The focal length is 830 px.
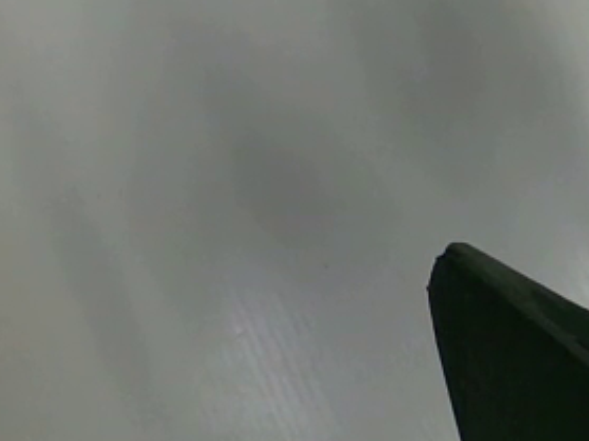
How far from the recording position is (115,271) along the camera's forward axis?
0.338 metres

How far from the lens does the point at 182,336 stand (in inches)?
13.12

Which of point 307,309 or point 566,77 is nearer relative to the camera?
point 566,77

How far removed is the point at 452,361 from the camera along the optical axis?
0.143 m

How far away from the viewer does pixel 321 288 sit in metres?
0.317

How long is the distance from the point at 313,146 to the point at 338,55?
3.5cm

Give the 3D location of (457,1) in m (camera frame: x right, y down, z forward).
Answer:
(0.057, -0.077, 0.293)

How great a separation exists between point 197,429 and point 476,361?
22.3 cm

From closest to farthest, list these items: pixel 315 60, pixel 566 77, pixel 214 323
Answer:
pixel 566 77, pixel 315 60, pixel 214 323

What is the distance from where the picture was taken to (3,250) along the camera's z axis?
0.351 meters

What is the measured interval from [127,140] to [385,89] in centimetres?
10.5

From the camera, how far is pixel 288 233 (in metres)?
0.318

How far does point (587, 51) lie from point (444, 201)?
0.229ft

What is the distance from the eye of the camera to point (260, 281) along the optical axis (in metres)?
0.323

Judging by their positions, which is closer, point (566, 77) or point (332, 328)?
point (566, 77)

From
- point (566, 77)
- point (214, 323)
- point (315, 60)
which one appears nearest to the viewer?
point (566, 77)

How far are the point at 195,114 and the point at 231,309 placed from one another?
77mm

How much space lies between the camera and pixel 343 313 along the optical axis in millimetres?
316

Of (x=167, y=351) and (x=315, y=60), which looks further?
(x=167, y=351)

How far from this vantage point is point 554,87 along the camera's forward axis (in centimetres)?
28.9

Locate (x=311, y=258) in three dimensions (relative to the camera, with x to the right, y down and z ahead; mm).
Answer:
(6, 14, 316)

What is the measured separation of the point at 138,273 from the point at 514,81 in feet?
0.529

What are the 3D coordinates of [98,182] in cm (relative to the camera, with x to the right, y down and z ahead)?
(-8.1, -1.6, 33.6)
